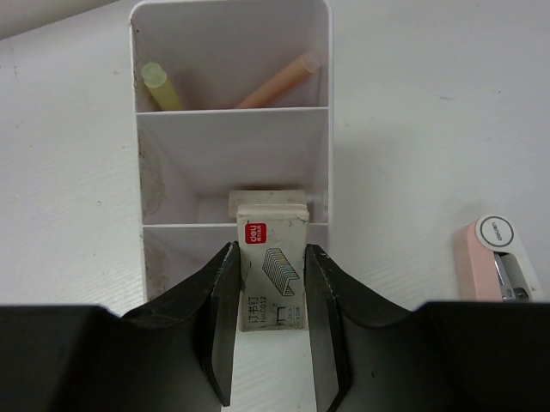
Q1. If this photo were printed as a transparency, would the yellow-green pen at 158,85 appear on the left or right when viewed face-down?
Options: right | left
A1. right

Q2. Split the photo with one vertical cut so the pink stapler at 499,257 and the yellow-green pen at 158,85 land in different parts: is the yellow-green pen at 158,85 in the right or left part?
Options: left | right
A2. left

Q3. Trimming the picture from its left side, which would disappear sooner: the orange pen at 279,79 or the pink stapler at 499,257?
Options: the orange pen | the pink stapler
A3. the orange pen

